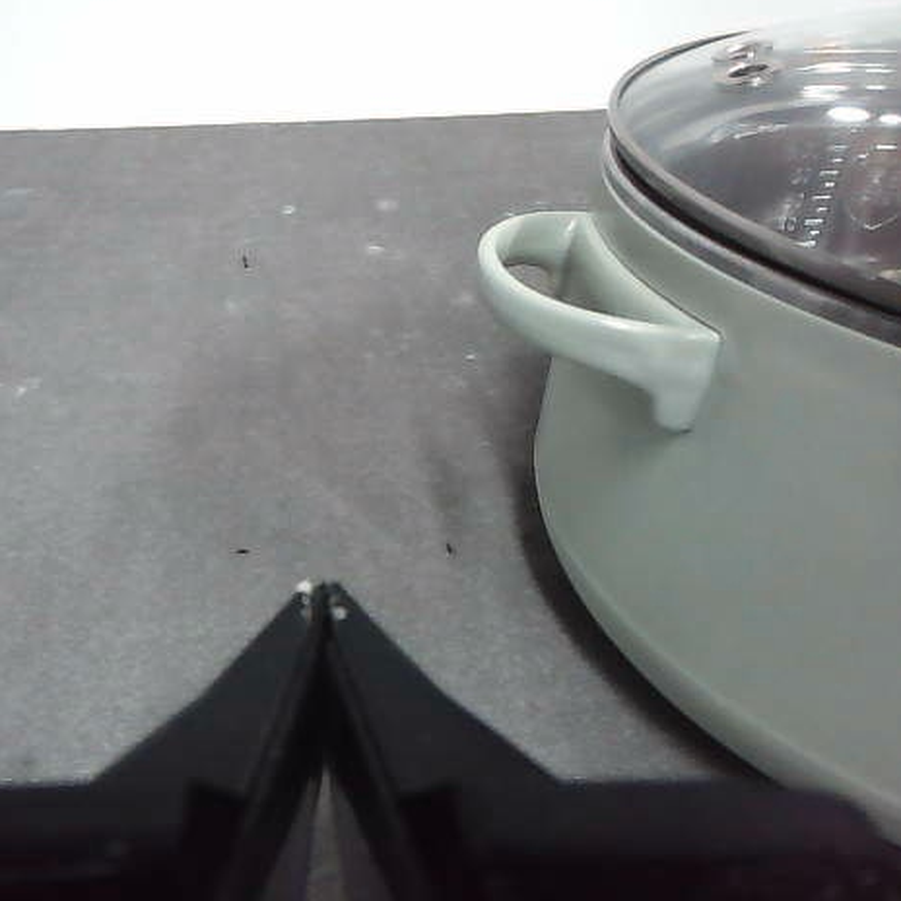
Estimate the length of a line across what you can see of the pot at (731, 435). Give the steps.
True size ≈ 19.6 cm
Opposite edges: (703, 41), (703, 725)
Size in the image = 725 - 41 = 684 px
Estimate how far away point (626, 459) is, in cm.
21.9
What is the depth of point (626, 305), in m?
0.204
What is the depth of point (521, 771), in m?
0.079
